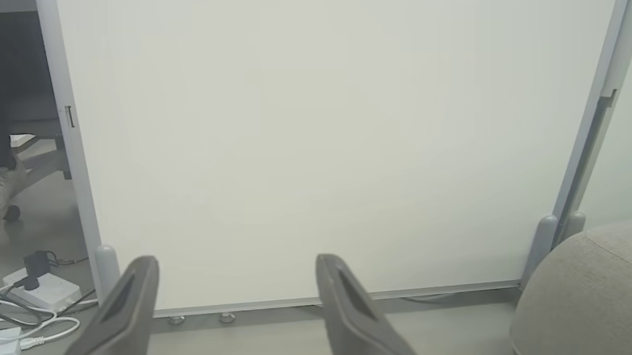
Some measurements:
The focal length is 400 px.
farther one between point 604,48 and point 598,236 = point 604,48
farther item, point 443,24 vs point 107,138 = point 443,24
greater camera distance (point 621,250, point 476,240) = point 476,240
